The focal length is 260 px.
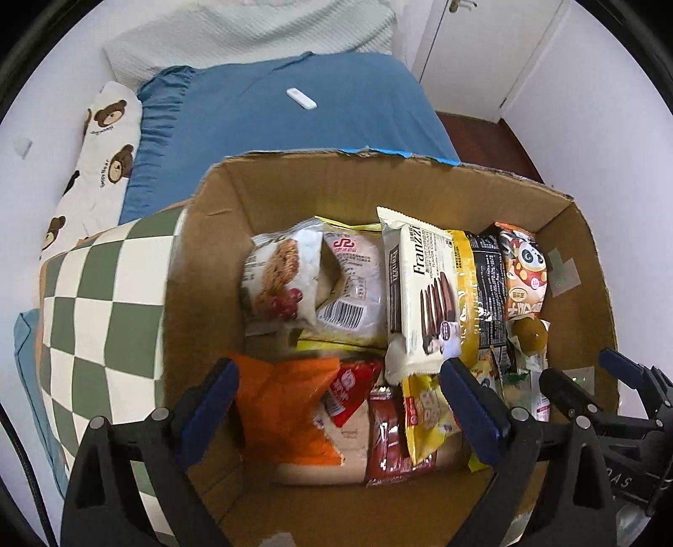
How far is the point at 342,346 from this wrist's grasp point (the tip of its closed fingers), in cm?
6.1

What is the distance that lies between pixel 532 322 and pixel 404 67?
130.2 centimetres

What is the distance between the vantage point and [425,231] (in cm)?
18.0

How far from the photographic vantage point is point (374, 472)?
6.73 inches

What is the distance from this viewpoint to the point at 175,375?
0.372 feet

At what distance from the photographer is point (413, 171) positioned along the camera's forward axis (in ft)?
0.546

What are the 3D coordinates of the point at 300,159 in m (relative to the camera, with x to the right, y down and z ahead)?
(-0.023, -0.082, 0.156)

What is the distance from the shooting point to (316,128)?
28.98 inches

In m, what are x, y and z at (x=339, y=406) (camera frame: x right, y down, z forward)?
(0.002, 0.090, 0.174)

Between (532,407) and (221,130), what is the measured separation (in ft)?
3.371

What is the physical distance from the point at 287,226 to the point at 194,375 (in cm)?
14.6

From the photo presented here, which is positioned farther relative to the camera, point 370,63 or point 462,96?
point 462,96

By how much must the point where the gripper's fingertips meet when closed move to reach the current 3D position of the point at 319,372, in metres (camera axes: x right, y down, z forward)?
(-0.011, 0.026, 0.038)

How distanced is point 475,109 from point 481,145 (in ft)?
1.203

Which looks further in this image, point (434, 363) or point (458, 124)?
point (458, 124)

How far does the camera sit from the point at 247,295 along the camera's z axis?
0.654 feet

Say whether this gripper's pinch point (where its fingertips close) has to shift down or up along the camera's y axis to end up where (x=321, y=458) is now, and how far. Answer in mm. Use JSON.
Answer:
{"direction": "down", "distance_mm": 93}

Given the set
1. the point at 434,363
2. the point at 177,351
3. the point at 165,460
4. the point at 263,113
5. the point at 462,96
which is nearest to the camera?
the point at 165,460

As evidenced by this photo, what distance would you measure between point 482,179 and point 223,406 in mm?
221

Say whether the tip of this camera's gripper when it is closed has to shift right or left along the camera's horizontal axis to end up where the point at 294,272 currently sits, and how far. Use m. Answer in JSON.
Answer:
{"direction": "left", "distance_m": 0.029}

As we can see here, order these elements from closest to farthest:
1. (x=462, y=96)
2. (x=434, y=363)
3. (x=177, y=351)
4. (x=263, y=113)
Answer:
(x=177, y=351)
(x=434, y=363)
(x=263, y=113)
(x=462, y=96)

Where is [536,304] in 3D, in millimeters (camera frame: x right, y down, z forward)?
(208, 21, 207)

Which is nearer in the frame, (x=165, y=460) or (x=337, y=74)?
(x=165, y=460)

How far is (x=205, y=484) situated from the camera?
10.5 centimetres

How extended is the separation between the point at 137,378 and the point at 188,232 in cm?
17.4

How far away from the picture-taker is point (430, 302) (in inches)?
6.54

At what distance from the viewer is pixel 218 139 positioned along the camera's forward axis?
2.297 feet
